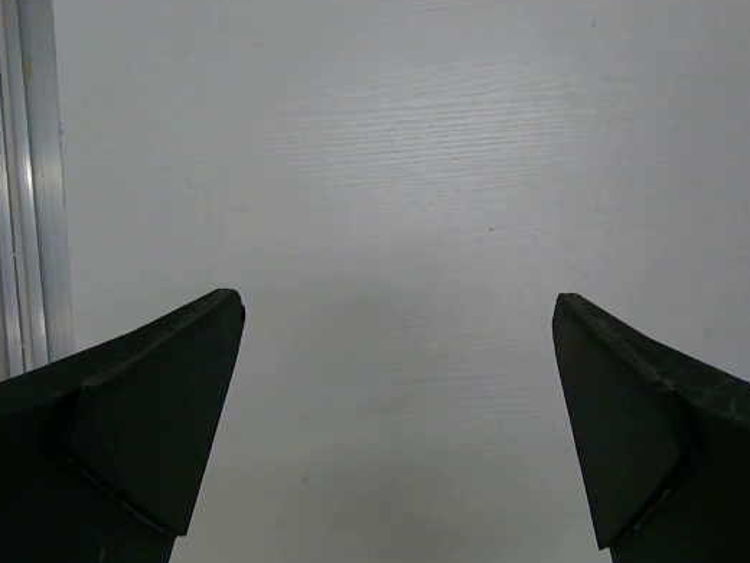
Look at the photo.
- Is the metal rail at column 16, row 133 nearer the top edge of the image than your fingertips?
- Yes.
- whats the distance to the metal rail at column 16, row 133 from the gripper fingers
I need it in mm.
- Looks like 398 millimetres.
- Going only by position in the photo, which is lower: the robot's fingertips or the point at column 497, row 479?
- The point at column 497, row 479 is lower in the photo.
